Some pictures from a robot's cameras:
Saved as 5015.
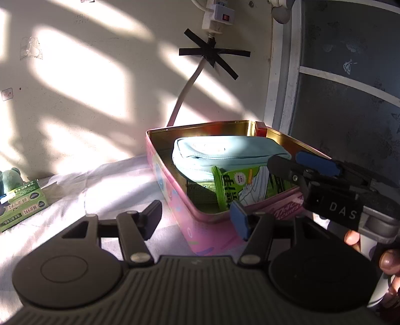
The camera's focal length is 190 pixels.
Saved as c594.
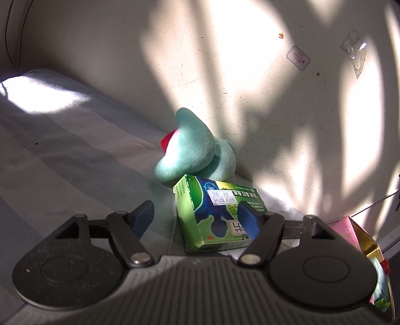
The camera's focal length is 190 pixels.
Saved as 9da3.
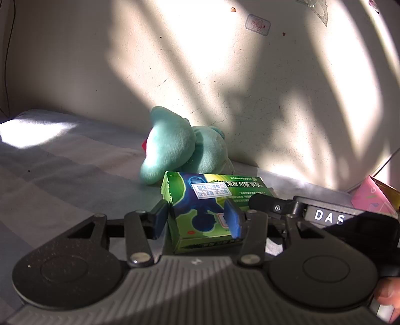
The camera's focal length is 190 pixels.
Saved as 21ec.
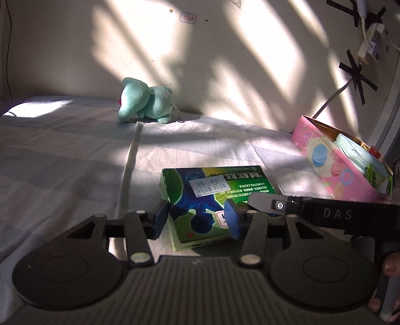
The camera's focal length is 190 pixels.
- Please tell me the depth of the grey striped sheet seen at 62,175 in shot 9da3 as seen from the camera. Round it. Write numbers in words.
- seventeen centimetres
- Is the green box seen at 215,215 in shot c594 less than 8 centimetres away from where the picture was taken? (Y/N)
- N
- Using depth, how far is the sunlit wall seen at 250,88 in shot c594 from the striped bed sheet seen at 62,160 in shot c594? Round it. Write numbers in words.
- twenty-six centimetres
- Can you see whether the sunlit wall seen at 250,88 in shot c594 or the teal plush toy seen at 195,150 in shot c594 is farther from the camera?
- the sunlit wall
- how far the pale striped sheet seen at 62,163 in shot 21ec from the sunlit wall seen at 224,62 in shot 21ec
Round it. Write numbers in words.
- thirty-seven centimetres
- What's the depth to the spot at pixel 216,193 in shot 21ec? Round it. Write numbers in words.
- seventeen centimetres
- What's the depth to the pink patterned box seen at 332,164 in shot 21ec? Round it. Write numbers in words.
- twenty-eight centimetres
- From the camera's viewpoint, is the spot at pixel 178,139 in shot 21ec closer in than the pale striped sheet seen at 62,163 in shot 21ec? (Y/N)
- N
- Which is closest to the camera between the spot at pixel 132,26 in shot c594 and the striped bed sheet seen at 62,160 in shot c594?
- the striped bed sheet seen at 62,160 in shot c594
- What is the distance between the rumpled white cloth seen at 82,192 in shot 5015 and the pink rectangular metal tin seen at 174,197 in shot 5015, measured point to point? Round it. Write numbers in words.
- twenty centimetres
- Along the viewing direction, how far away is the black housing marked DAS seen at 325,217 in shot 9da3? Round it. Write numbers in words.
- nine centimetres
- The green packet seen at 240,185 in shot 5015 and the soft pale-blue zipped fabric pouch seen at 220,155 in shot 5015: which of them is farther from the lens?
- the soft pale-blue zipped fabric pouch
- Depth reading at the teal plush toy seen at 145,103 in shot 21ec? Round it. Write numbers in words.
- thirty-two centimetres
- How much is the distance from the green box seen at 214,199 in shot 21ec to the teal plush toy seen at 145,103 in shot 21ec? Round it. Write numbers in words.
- twenty-three centimetres
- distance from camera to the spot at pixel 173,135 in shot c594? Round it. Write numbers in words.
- twenty-one centimetres
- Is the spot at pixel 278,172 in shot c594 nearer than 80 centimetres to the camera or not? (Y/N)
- Y
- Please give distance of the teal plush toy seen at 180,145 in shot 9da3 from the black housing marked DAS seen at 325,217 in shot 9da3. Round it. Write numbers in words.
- fifteen centimetres
